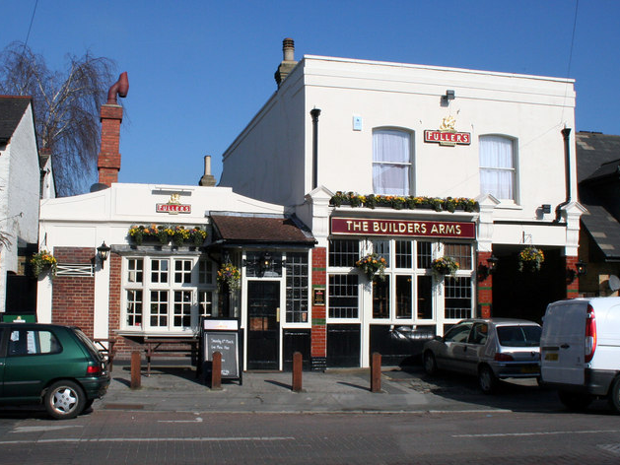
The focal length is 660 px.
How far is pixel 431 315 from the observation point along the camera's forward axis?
17618 mm

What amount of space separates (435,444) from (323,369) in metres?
7.46

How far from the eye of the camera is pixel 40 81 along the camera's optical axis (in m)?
28.1

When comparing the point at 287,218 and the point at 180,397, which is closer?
the point at 180,397

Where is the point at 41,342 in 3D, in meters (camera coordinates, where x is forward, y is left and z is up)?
(10.58, 4.28, -1.75)

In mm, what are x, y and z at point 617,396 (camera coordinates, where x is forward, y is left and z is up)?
(11098, -5155, -2751)

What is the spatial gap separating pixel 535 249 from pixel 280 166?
7628mm

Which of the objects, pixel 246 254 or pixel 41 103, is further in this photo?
pixel 41 103

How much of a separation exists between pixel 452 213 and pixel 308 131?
4369mm

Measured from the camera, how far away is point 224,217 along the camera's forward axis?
1699cm

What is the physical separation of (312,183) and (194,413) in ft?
23.9

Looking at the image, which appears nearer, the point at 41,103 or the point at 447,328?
the point at 447,328

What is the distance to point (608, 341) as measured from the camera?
36.6ft

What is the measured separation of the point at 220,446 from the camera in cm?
868

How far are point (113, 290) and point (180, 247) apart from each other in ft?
6.30

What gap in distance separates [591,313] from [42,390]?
903 centimetres

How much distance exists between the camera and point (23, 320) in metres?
14.1

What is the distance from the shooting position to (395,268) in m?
17.4

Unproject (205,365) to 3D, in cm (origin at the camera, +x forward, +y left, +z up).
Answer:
(1409, 222, -282)

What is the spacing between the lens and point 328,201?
54.6 feet

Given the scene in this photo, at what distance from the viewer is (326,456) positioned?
325 inches

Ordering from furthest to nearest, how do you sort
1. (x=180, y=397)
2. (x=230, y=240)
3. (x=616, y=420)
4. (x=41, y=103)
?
(x=41, y=103)
(x=230, y=240)
(x=180, y=397)
(x=616, y=420)

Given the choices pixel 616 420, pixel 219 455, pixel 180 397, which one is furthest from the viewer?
pixel 180 397
